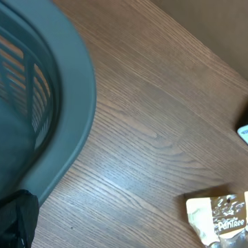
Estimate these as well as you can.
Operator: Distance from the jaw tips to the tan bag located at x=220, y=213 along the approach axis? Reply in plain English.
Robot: Ignoring sideways offset, the tan bag located at x=220, y=213 is ahead of the fingertips along the gripper's axis by 9 inches.
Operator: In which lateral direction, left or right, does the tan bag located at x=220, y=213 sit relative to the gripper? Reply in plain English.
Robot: The side of the gripper that the tan bag located at x=220, y=213 is on is the right.
